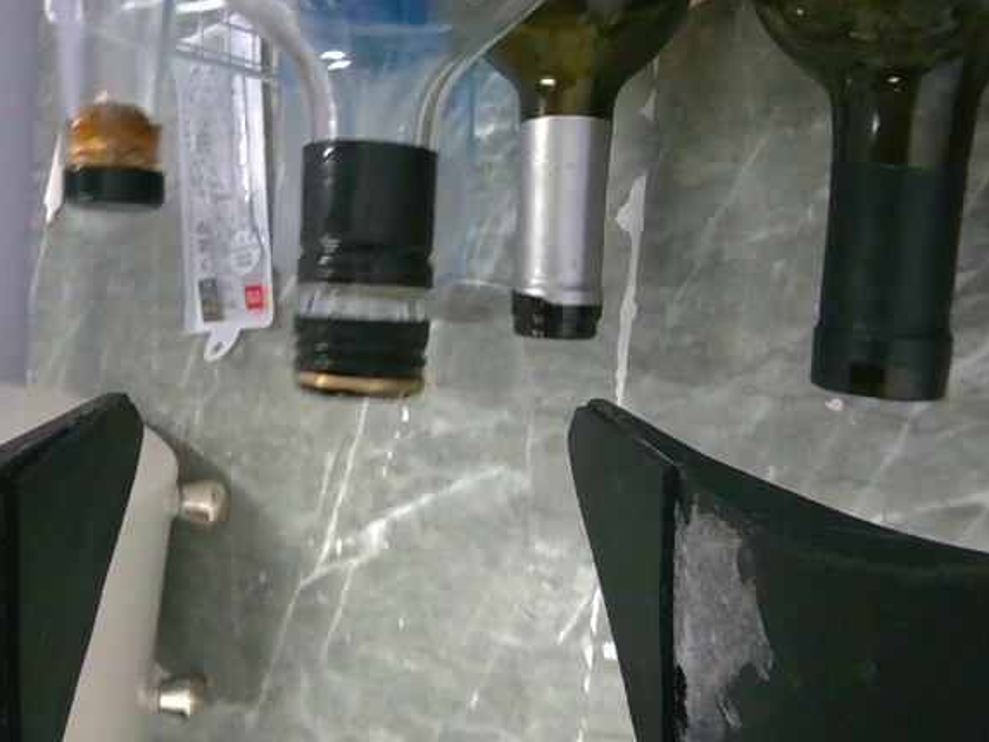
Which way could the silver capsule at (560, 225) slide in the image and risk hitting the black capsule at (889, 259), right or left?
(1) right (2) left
(1)
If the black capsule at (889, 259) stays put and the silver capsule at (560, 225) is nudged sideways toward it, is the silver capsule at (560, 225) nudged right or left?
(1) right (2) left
(1)
